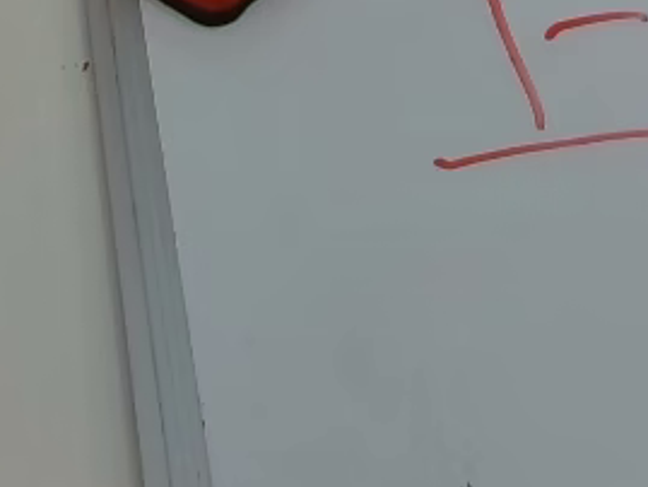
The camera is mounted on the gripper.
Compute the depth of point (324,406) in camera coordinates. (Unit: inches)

Around 13.7in.

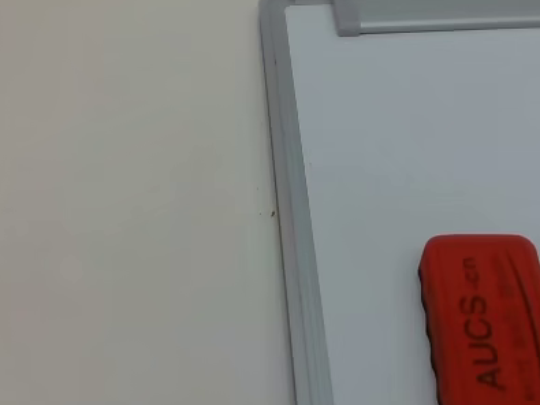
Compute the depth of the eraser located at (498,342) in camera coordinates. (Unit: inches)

Around 12.9in.

